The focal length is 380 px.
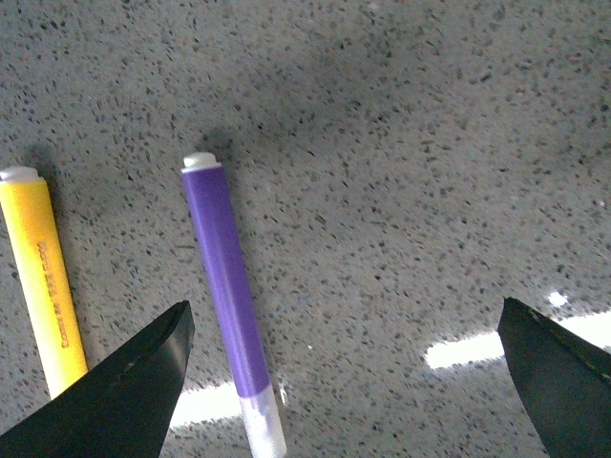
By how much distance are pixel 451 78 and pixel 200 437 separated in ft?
0.588

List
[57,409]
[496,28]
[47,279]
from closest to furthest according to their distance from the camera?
[57,409], [496,28], [47,279]

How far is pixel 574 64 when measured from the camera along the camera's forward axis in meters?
0.128

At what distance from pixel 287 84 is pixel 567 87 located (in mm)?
97

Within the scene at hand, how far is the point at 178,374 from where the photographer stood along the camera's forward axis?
8.9 centimetres

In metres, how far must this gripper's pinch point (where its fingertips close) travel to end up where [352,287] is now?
0.049

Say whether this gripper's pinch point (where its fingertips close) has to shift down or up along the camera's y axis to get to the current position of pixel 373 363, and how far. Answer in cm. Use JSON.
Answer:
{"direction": "down", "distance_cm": 3.1}

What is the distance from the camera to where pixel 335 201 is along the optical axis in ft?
0.474

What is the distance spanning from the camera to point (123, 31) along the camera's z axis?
139mm

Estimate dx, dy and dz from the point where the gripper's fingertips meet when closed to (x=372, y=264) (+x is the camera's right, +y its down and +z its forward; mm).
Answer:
(17, -10, 46)

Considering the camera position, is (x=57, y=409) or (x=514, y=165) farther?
(x=514, y=165)

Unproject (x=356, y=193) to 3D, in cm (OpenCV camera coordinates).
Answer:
(1.9, -1.6, 14.3)

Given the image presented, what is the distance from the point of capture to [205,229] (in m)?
0.139

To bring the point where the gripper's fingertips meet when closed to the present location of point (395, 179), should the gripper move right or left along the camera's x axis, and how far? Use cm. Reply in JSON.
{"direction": "right", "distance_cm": 2.4}

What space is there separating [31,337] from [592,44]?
247mm

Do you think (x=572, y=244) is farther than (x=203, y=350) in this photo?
No

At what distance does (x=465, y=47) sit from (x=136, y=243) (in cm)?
14.4

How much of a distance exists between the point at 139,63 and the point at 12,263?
101mm

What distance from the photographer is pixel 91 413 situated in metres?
0.061

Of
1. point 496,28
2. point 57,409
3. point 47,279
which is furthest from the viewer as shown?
point 47,279

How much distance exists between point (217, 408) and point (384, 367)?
75 millimetres

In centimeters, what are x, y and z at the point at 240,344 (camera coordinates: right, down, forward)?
(-2.5, 4.3, 14.7)

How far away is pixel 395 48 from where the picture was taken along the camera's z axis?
0.433ft

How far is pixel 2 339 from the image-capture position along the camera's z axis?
0.168m

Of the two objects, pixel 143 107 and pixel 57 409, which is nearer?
pixel 57 409

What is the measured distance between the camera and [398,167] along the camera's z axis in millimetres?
140

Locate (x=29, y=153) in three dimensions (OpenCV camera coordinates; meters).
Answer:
(-0.111, -0.033, 0.151)
